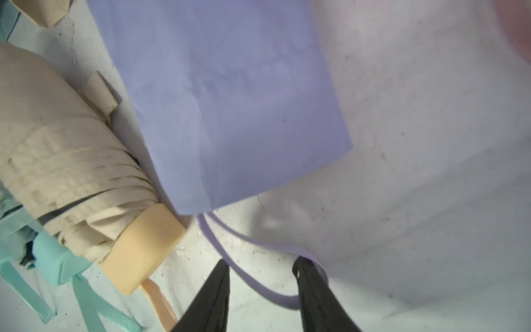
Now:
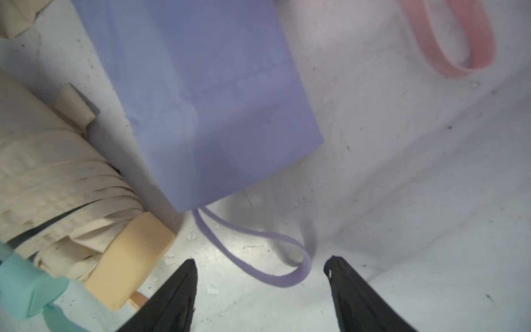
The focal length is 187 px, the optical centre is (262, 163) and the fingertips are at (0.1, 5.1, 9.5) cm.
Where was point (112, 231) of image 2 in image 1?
[123, 221]
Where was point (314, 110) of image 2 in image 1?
[343, 108]
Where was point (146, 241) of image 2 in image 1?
[156, 233]
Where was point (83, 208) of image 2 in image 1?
[98, 195]
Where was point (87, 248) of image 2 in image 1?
[101, 234]
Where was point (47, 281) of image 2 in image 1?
[72, 257]
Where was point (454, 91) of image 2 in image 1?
out of view
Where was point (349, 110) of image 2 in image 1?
[390, 110]
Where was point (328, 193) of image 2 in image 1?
[354, 207]
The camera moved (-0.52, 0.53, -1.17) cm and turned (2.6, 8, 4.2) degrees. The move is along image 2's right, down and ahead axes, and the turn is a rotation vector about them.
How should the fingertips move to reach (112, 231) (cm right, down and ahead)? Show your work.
Match in image 1: (123, 221)
Lens distortion: small
Corrected for the turn = (123, 221) rotated by (-2.6, -8, -4.2) degrees = (80, 251)
Parallax in x = 80 − 112 = -32 px
Pixels from centre = 80 − 262 = -182 px
Depth = (focal length × move right − pixels from centre × move ahead) ÷ parallax = (187 × (-0.52) − (-182) × (-1.17)) ÷ (-32) = (-97.24 − 212.94) ÷ (-32) = -310.18 ÷ (-32) = 9.7 cm
Right of the camera ≈ -7.8 cm
Down from the camera ≈ 3.3 cm
Offset = (right, down, depth) − fingertips = (-7.8, 3.3, 9.7) − (0.1, 5.1, 9.5) = (-7.9, -1.8, 0.2) cm
Would closing now pinch that exact spot? no
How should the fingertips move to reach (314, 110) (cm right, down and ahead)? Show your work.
Match in image 1: (343, 108)
Lens distortion: small
Corrected for the turn = (343, 108) rotated by (-2.6, -8, -4.2) degrees = (309, 115)
Parallax in x = 309 − 314 = -5 px, too small to triangulate
Depth by eye ≈ 10.0 cm
Right of the camera ≈ 2.8 cm
Down from the camera ≈ -2.6 cm
Offset = (right, down, depth) − fingertips = (2.8, -2.6, 10.0) − (0.1, 5.1, 9.5) = (2.7, -7.7, 0.5) cm
Would closing now pinch that exact spot? no
